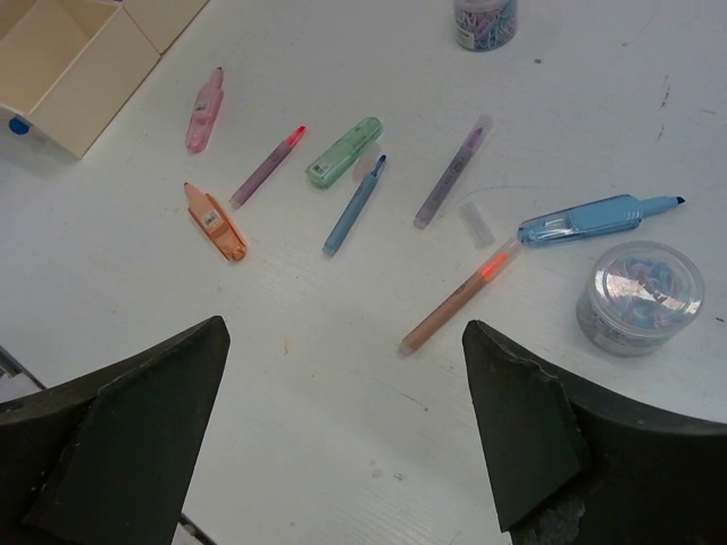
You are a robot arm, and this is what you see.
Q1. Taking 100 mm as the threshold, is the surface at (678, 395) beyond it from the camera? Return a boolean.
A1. True

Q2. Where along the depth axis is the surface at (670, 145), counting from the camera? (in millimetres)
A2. The z-distance from the camera to the surface at (670, 145) is 342 mm.

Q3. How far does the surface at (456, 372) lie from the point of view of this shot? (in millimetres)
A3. The estimated depth of the surface at (456, 372) from the camera is 317 mm.

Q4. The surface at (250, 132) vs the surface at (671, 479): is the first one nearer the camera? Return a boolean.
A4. False

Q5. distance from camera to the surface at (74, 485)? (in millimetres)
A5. The surface at (74, 485) lies at roughly 71 mm from the camera.

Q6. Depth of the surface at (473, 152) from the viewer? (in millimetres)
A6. The z-distance from the camera to the surface at (473, 152) is 383 mm.

